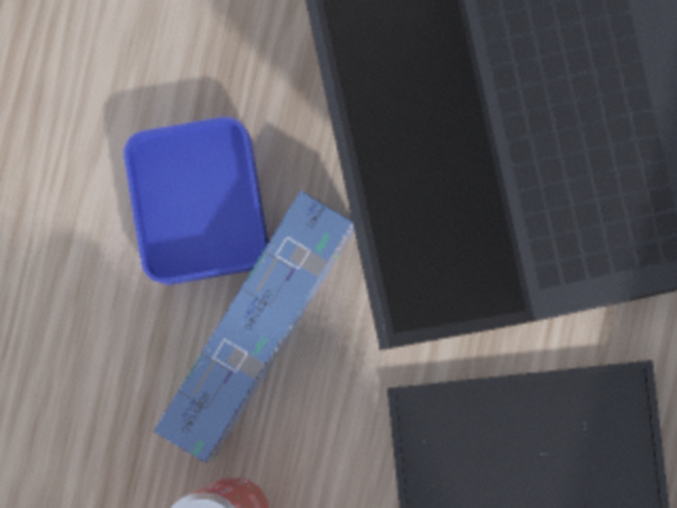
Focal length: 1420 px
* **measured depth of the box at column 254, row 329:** 102.9 cm
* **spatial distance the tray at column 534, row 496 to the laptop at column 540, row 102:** 29.2 cm
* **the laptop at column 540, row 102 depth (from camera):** 105.1 cm
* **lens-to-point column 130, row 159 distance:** 106.8 cm
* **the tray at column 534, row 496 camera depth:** 103.8 cm
